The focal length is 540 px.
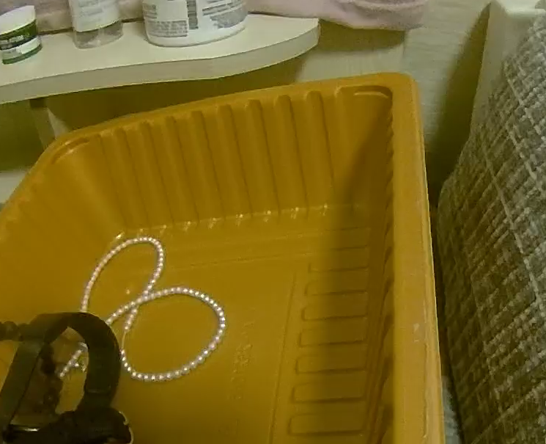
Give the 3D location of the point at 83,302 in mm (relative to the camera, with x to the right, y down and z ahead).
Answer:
(-101, 38, 277)

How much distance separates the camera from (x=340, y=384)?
19.9 centimetres

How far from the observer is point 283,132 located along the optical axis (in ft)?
0.92

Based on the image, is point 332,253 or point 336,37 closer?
point 332,253

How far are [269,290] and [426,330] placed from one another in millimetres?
136

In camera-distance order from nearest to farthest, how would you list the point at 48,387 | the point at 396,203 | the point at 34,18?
1. the point at 396,203
2. the point at 48,387
3. the point at 34,18

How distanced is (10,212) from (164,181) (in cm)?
8.7

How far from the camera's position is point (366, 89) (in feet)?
0.85

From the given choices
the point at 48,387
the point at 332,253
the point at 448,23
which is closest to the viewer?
the point at 48,387

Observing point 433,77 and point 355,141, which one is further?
point 433,77

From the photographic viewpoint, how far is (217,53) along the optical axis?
288 millimetres

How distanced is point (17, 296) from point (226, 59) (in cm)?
15.7

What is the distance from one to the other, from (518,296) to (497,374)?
0.03 m

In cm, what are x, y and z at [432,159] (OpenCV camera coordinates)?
(12.7, -5.3, 43.4)

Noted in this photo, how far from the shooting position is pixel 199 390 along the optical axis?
214mm

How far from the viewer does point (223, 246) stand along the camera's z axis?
0.29 metres

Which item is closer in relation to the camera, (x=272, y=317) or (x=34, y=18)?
(x=272, y=317)

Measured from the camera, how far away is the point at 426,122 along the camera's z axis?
0.42 m

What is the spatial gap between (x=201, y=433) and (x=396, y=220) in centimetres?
11.2

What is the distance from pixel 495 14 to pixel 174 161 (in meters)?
0.23

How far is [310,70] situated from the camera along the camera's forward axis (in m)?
0.38

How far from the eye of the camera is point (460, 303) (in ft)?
0.74

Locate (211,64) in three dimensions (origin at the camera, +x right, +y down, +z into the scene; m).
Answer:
(-0.035, -0.085, 0.287)
